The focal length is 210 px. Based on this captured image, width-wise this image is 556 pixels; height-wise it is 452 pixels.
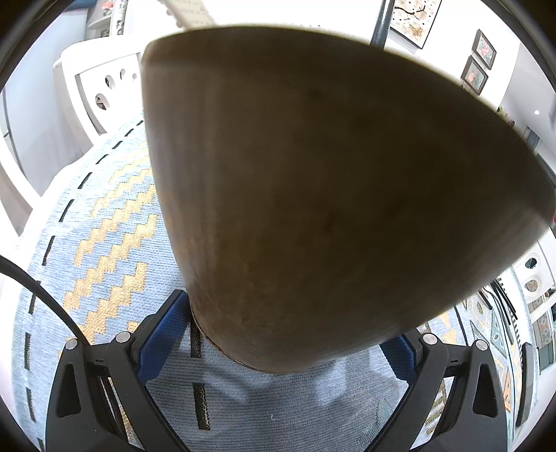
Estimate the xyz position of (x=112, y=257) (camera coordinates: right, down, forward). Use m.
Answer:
(-0.108, 0.017, 0.112)

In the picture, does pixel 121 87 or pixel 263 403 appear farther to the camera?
pixel 121 87

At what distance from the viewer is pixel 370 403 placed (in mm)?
91

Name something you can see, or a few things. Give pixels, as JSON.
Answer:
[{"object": "wooden holder", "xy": [330, 194]}]

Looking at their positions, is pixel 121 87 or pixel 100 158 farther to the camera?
pixel 121 87

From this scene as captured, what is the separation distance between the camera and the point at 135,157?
0.598 ft

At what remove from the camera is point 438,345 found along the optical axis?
0.060 m

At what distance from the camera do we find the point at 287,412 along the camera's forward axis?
0.274ft

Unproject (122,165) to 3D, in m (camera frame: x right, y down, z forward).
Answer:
(-0.155, -0.068, 0.169)

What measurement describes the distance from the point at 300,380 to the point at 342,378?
0.027m

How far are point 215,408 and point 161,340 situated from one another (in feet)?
0.149

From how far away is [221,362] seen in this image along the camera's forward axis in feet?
0.314

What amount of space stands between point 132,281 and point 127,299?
1.2 centimetres

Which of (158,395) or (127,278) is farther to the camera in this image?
(127,278)

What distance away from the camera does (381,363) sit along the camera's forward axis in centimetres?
11.0

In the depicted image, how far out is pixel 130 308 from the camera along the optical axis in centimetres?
9.8

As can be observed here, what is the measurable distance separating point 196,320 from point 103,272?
2.84 inches

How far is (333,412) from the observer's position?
8.6 cm
